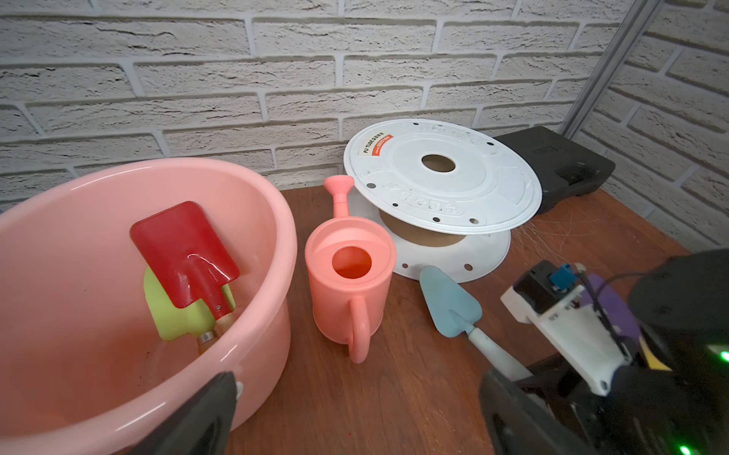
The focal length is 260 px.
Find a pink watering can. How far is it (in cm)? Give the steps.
Location: (346, 283)
Edges: (305, 258), (391, 279)
Span in pixels = sqrt((391 - 305)^2 + (279 - 258)^2) = 89 px
Physical span: about 8.5 cm
Depth = focal length * physical span / span in pixels = 260 * 8.5 / 89 = 24.8 cm
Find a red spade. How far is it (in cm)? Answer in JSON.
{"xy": [185, 253], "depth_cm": 25.1}
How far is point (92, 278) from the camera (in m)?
0.231
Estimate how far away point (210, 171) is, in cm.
24.2
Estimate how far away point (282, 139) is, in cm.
47.9
